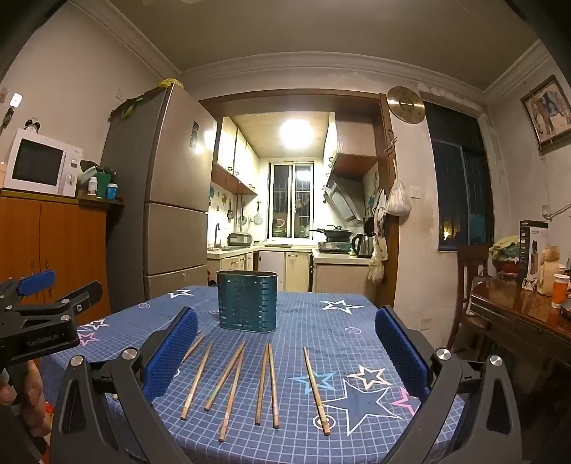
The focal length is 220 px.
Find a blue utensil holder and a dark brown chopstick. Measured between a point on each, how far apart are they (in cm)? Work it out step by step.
Blue utensil holder: pixel (246, 293), depth ≈ 49.6 cm
Dark brown chopstick: pixel (306, 352), depth ≈ 39.6 cm
Offset across the image ≈ 16.3 cm
Depth offset = 49.6 - 39.6 = 10.0 cm
Total distance = sqrt(offset across the image^2 + depth offset^2) = sqrt(16.3^2 + 10.0^2) = 19.1 cm
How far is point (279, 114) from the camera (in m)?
2.19
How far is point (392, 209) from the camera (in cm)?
133.3
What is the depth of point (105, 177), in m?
0.79
